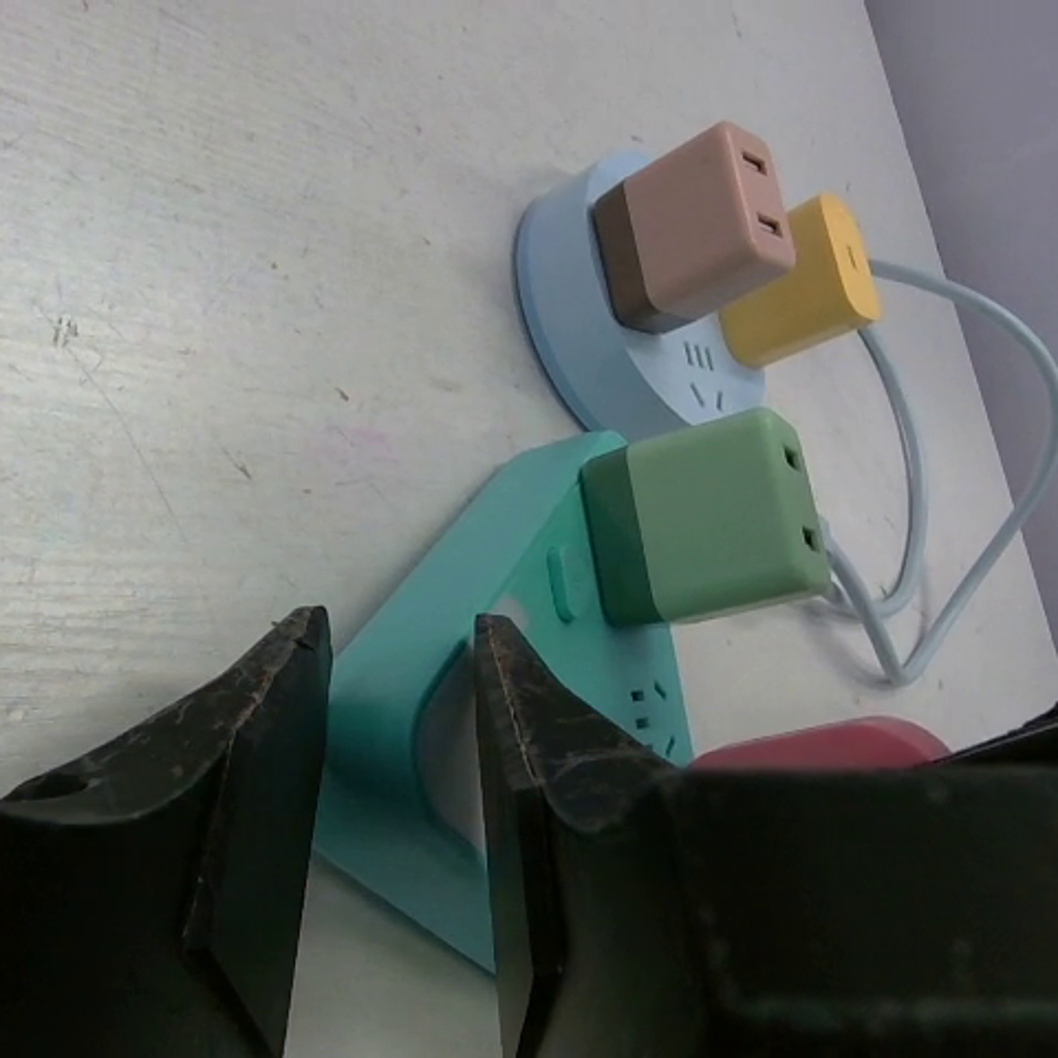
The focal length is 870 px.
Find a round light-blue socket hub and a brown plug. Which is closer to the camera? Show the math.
Round light-blue socket hub: at (571, 298), depth ≈ 25.2 cm
Brown plug: at (693, 221), depth ≈ 22.7 cm
Depths: 22.7 < 25.2
Closer: brown plug
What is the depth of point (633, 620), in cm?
19.4
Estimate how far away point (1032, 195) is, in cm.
63.4
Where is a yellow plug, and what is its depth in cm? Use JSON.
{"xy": [803, 289], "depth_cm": 27.1}
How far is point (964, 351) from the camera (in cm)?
60.9
